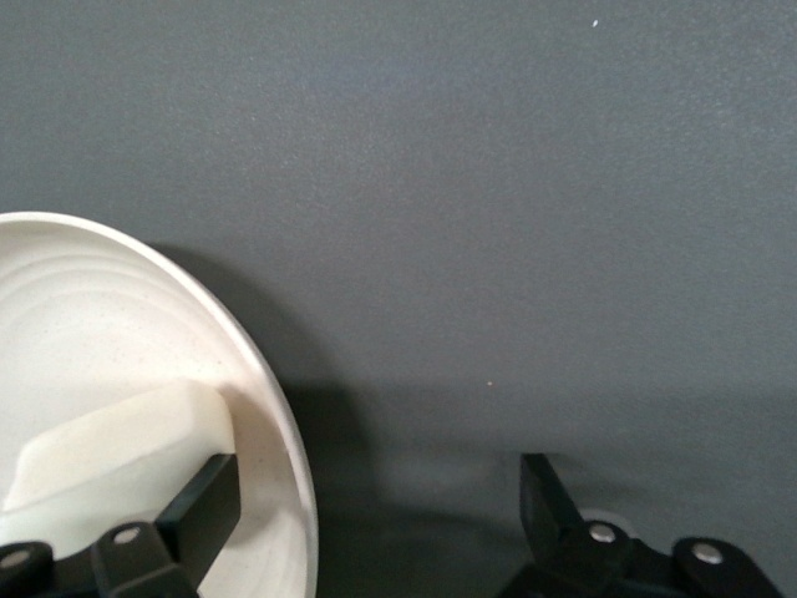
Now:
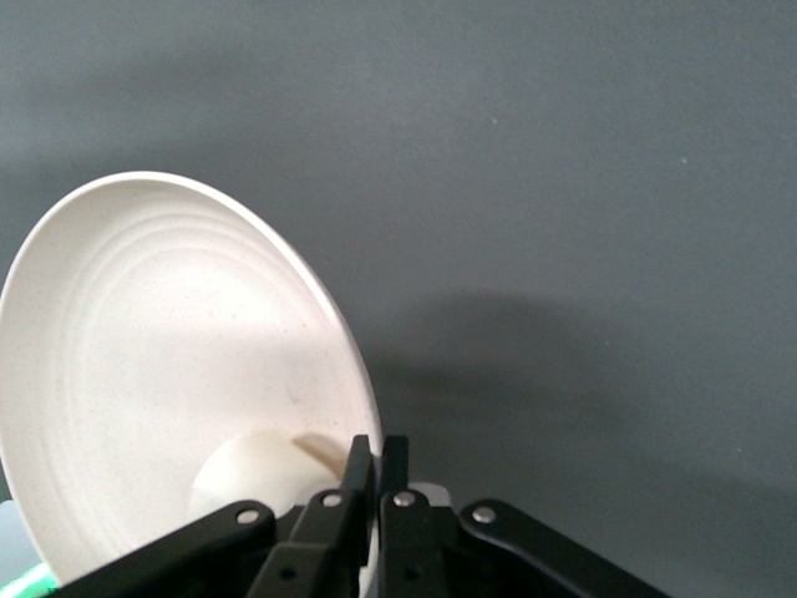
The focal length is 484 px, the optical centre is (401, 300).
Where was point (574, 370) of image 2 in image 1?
[446, 442]
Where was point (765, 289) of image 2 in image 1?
[778, 256]
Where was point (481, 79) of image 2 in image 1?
out of view
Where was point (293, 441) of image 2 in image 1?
moved
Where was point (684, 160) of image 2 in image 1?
[608, 19]
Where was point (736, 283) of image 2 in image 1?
[725, 248]
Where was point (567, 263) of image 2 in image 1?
[414, 235]
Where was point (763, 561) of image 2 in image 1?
out of view
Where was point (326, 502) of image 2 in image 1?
on the gripper
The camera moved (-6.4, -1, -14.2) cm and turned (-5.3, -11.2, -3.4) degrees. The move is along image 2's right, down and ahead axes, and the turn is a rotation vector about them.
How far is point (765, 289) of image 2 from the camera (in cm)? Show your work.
Match in image 1: (778, 256)
Lens distortion: small
Corrected for the turn = (778, 256) rotated by (5.3, 11.2, 3.4) degrees = (971, 227)
Disparity in x = 971 - 765 = 206 px
Pixels from centre = 971 - 401 = 570 px
Depth = (focal length * move right - pixels from centre * move ahead) / disparity = (484 * (-6.4) - 570 * (-14.2)) / 206 = (-3097.6 - (-8094)) / 206 = 4996.4 / 206 = 24.3 cm
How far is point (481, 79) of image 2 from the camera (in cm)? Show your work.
Match in image 1: out of view, so can't triangulate
Depth by eye: about 28.8 cm
